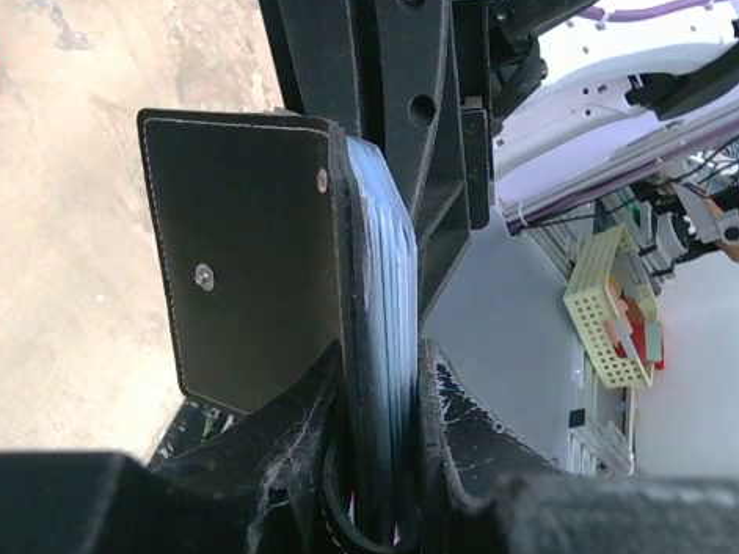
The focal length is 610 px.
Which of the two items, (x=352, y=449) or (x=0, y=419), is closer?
(x=352, y=449)

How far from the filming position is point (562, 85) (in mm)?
367

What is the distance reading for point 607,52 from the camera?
365mm

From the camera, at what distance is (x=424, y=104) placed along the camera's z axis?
7.09 inches

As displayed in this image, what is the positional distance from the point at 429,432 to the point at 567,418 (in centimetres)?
90.4

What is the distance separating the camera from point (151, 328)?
19.52 inches

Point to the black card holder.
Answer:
[240, 261]

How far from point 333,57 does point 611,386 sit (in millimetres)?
1015

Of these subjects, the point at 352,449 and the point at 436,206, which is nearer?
the point at 352,449

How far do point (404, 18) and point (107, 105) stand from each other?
1.421ft

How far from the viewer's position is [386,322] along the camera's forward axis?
0.353 feet

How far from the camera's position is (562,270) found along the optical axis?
1.101 metres

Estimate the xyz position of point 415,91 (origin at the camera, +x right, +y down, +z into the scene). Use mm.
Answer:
(13, -54, 177)

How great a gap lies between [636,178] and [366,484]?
87.9cm

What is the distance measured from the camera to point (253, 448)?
0.083m

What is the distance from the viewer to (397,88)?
17.8 centimetres

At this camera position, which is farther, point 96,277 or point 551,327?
point 551,327

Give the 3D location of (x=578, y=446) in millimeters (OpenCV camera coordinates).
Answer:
(320, 260, 922)
